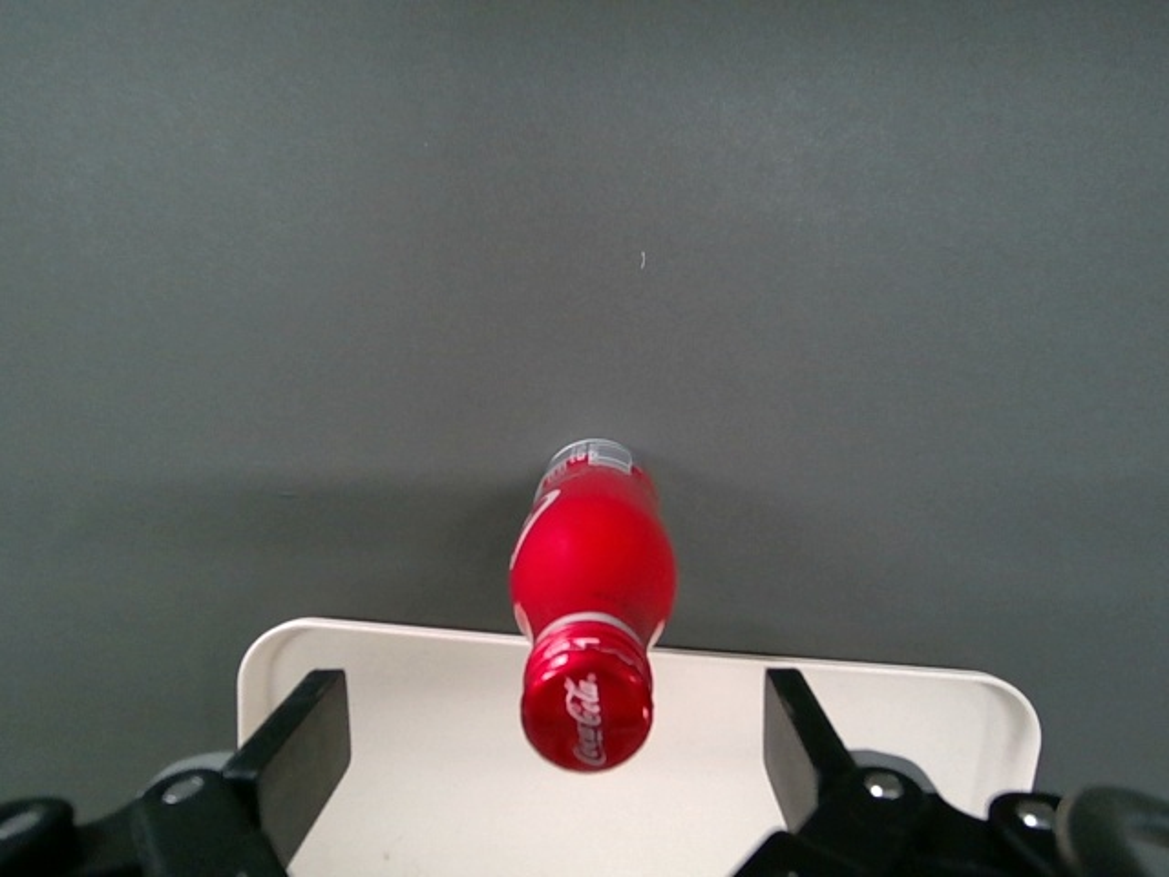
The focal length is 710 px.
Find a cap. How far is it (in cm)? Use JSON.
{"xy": [587, 707], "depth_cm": 12.9}
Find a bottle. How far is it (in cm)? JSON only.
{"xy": [594, 556], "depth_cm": 17.5}
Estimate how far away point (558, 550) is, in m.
0.179
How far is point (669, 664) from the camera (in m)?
0.329
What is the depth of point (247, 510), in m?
0.316
